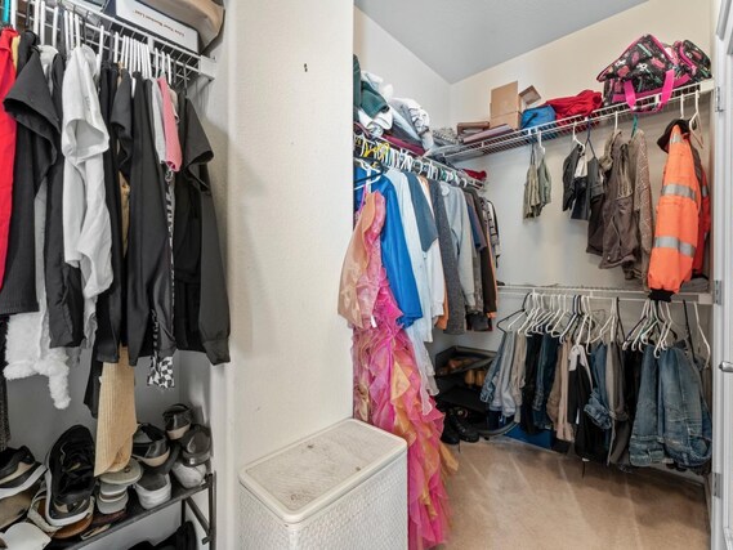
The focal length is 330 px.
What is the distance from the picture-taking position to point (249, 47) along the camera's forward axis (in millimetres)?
1041

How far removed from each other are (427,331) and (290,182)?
0.87 m

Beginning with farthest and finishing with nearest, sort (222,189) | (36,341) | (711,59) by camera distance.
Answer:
(711,59) → (222,189) → (36,341)

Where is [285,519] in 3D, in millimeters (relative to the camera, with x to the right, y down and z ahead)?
(-208, 625, 830)

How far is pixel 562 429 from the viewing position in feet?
6.26

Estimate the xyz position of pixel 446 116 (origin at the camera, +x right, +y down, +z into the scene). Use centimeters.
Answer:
(71, -142, 293)

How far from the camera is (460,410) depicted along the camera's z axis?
245 cm

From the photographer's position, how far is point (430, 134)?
6.54 feet

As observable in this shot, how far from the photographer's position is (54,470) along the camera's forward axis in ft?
2.87

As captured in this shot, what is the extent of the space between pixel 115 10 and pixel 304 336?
43.1 inches

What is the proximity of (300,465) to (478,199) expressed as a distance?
1858 mm

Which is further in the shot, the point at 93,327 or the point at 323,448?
the point at 323,448

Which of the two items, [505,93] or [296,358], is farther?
[505,93]

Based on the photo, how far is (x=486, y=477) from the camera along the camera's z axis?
2.00 metres

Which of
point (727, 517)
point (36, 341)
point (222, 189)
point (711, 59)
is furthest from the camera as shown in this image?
point (711, 59)

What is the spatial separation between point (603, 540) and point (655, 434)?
0.56m

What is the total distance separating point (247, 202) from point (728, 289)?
1.85 meters

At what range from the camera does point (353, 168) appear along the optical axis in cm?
150

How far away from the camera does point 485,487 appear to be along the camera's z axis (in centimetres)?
190

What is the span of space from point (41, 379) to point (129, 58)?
998 millimetres

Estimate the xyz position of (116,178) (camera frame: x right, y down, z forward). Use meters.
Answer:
(-0.61, -0.24, 0.79)

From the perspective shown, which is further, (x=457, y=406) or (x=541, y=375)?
(x=457, y=406)

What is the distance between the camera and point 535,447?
2.35 meters
